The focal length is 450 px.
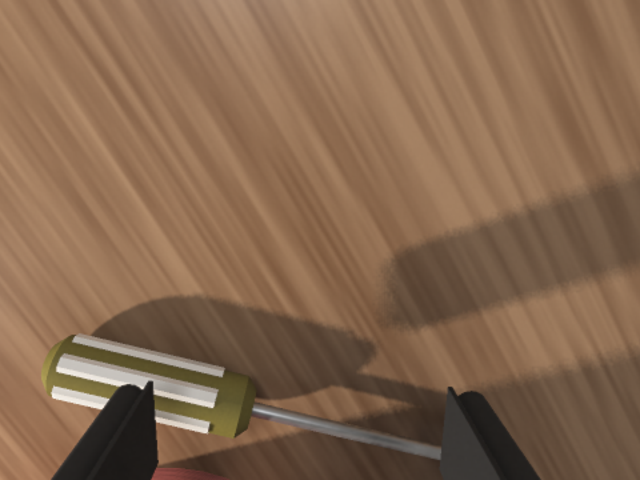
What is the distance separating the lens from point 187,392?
0.11m

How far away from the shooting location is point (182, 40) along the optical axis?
0.11m

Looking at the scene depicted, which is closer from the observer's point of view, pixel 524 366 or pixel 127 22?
pixel 127 22

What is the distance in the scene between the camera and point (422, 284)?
0.13 meters

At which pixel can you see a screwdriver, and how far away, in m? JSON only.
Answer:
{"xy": [187, 392], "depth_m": 0.114}

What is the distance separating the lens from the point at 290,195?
0.392 feet

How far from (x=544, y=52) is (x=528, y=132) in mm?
19

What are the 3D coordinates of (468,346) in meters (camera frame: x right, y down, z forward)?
(0.042, 0.030, 0.131)

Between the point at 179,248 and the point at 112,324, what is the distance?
0.101 feet

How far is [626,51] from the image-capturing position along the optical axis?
0.373ft

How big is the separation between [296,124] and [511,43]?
56mm

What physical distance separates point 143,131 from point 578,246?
11.9 cm

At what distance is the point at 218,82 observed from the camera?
0.11m

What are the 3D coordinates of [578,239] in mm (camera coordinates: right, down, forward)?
(69, 0, 125)

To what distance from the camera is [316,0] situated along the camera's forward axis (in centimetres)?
10.9

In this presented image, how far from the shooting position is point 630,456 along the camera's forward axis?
0.463 ft
